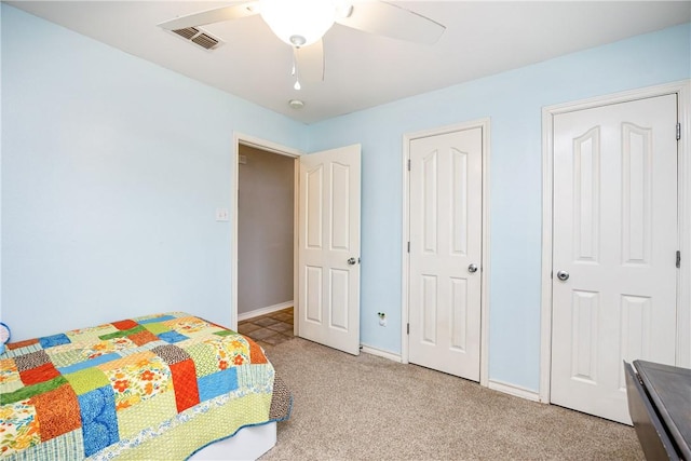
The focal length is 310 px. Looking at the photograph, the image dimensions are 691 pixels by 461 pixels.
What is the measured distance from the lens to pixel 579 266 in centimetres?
205

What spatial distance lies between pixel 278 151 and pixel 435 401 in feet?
8.59

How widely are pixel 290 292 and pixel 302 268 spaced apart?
160 cm

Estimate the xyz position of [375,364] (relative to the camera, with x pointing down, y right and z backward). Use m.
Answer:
(1.19, 0.26, -2.78)

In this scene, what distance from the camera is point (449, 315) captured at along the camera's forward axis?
2572 millimetres

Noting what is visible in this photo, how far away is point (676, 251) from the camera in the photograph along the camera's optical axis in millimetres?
1787

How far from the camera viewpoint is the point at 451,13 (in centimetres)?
168

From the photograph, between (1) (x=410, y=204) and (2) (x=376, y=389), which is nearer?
(2) (x=376, y=389)

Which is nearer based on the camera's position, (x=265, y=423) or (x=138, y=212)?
(x=265, y=423)

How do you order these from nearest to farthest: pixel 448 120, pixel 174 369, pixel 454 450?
pixel 174 369 → pixel 454 450 → pixel 448 120

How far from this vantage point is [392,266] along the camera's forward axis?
9.52ft

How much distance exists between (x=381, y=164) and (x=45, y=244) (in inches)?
97.5

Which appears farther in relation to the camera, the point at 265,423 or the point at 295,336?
the point at 295,336

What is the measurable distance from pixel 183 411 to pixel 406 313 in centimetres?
190

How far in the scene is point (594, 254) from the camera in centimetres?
201

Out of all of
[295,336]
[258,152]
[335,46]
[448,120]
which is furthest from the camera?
[258,152]

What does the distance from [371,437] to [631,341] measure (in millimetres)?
1667

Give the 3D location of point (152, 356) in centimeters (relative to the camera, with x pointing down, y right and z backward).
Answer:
(59, -90, -146)

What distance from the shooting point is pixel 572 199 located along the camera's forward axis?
2072 mm

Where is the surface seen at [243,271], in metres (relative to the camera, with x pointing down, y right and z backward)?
(0.55, -1.37, -4.21)

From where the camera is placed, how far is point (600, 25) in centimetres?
177

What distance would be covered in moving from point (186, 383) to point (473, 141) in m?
2.45

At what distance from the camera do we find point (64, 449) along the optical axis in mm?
1077
